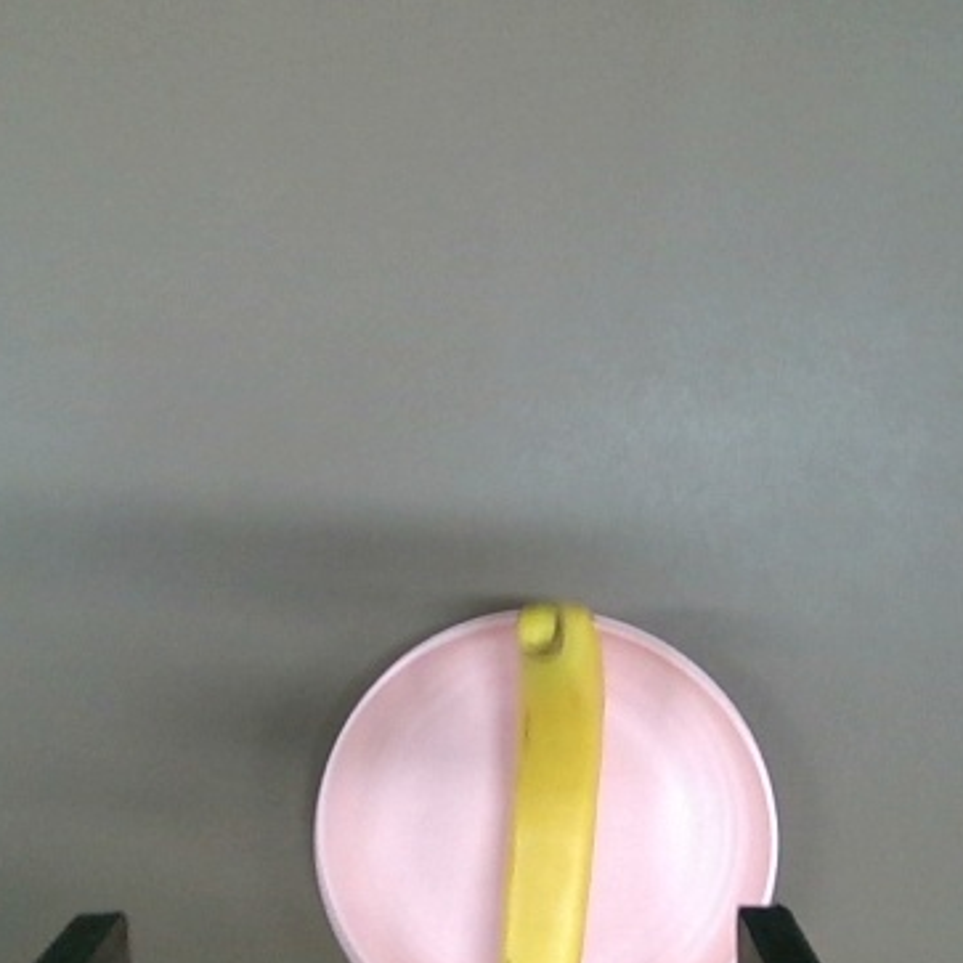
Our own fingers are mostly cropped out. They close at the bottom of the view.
does the tool need to go right to center on the long yellow banana
Answer yes or no.
yes

Sideways, where's the pink plate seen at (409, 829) compared to the fingertips? Tell me briefly.
Looks like 2.8 cm to the left.

Depth reading at the long yellow banana? Tell me briefly.
About 40.2 cm.

Measured only along the gripper's pointing direction, how far away from the fingertips is the pink plate? Tell me briefly.
Roughly 28.0 cm ahead of the tips.

